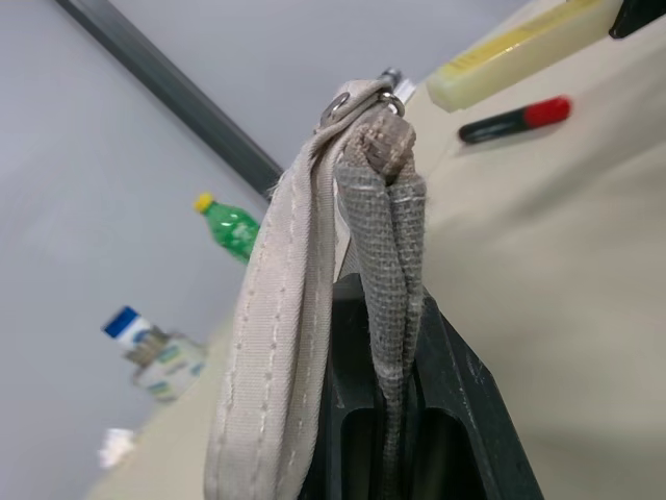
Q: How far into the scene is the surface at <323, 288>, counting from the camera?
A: 0.06 metres
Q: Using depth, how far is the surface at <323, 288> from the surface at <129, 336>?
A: 0.56 metres
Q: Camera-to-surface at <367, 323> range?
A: 0.07 metres
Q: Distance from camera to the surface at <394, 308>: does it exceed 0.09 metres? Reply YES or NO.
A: NO
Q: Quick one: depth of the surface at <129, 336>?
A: 0.54 metres
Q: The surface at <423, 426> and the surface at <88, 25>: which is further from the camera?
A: the surface at <88, 25>
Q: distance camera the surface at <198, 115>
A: 0.94 metres
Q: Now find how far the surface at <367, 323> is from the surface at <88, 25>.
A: 1.08 metres
